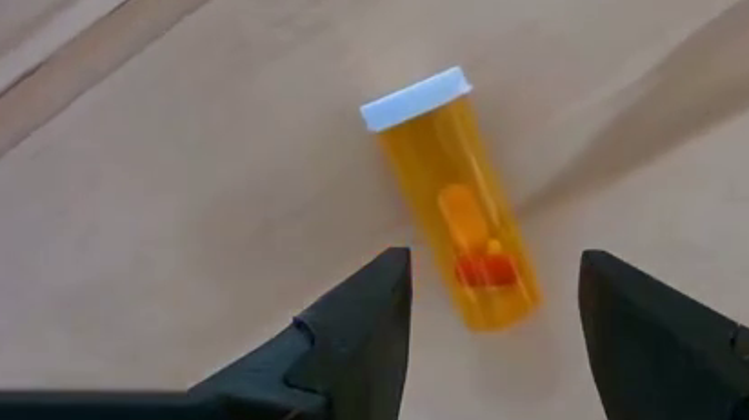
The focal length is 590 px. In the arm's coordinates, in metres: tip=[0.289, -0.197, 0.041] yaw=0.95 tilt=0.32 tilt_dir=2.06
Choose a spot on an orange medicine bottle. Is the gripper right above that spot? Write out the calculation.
Orange medicine bottle: at (453, 199)
Going straight down, the gripper lands at: (469, 240)
Offset right in the image ≈ -0.004 m
Offset up in the image ≈ 0.011 m
Image right, in the arm's axes = (cos(yaw), sin(yaw)) = (cos(0.95), sin(0.95)) = (0.582, 0.813)
Image up, in the arm's axes = (-sin(yaw), cos(yaw)) = (-0.813, 0.582)
Move = offset right · image right + offset up · image up = -0.004 · (0.582, 0.813) + 0.011 · (-0.813, 0.582) = (-0.011, 0.003) m
New position = tip + move = (0.289, -0.197) + (-0.011, 0.003) = (0.278, -0.194) m
Distance to move = √((-0.011)² + 0.003²) = 0.011 m
Lined up (within 0.02 m)? 0.011 < 0.02, so yes
